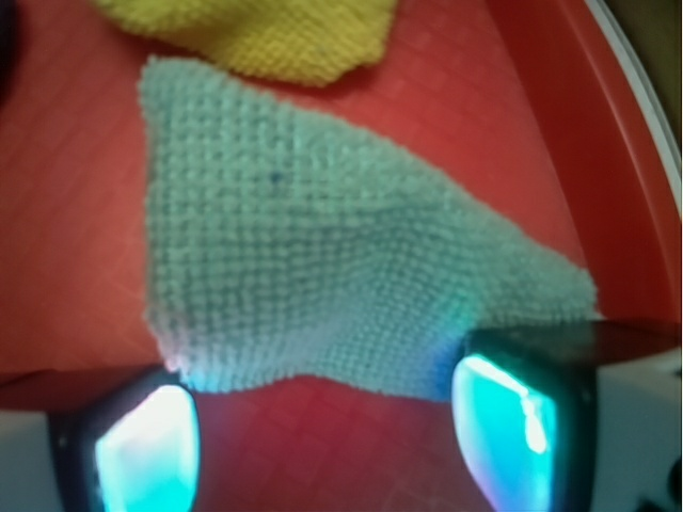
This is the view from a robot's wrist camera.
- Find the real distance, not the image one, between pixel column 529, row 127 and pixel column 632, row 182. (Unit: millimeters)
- About 27 mm
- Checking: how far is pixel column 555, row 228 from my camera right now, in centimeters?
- About 8.3 cm
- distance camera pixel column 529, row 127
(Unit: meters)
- About 0.086 m
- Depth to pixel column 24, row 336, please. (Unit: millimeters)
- About 68 mm
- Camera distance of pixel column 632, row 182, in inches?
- About 2.8 in
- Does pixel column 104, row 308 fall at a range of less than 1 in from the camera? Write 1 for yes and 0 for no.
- 0
